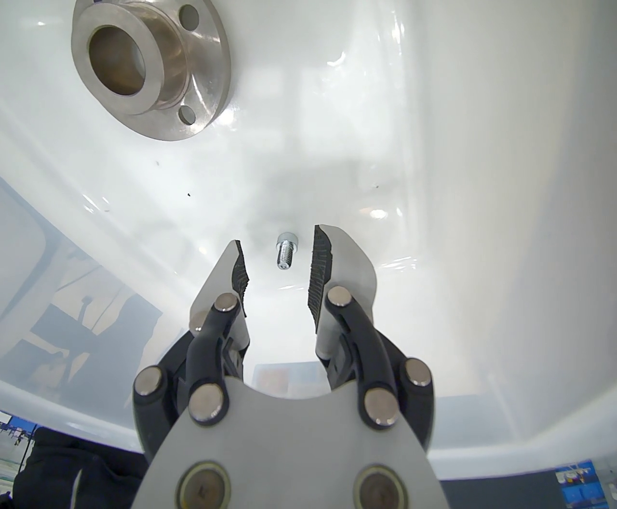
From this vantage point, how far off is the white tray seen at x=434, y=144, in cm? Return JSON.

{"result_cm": 9.4}

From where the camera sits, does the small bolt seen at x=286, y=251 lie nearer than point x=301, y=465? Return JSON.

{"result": false}

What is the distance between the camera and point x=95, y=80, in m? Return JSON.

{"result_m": 0.068}

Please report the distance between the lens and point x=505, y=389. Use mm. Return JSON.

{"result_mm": 81}

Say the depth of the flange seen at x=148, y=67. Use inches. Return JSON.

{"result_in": 2.5}

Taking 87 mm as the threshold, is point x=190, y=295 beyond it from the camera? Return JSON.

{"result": true}

